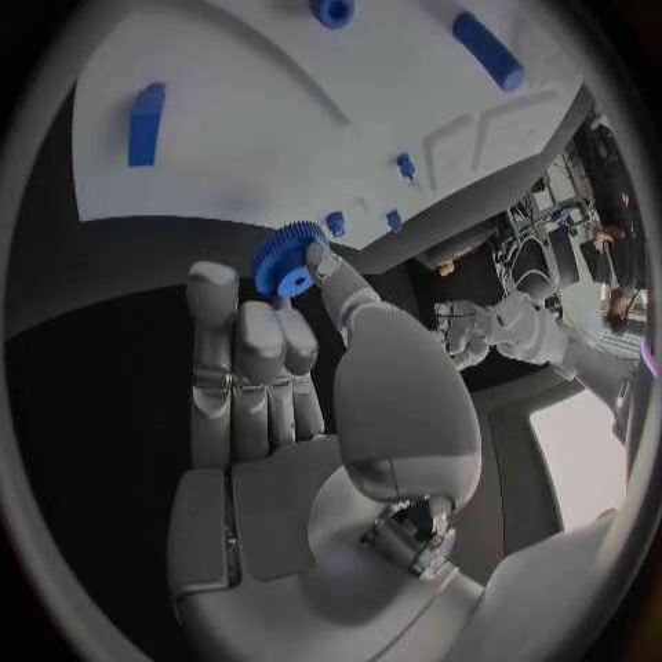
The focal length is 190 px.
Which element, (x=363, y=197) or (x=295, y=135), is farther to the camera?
(x=363, y=197)

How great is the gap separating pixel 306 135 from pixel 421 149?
0.377ft

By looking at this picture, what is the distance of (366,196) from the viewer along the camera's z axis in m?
0.19

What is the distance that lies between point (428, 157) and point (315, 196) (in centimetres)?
12.2

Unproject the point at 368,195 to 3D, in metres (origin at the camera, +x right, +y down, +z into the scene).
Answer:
(0.049, -0.123, 0.186)

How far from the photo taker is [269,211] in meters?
0.15

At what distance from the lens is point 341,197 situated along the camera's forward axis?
0.576ft

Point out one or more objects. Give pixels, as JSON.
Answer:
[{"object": "gear", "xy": [283, 258]}]

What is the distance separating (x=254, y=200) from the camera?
0.434 ft

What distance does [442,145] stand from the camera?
11.9cm

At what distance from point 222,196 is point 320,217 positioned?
11.2 cm

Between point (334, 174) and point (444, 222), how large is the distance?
15.73 inches

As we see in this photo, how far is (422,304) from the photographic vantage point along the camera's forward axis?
8.706 feet

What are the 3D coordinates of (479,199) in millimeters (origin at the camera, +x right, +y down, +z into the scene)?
(341, -234, 289)

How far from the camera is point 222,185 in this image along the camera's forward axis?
0.10 meters

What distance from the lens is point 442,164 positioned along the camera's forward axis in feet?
0.48

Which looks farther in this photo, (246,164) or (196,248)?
(196,248)

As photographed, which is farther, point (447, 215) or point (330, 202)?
point (447, 215)
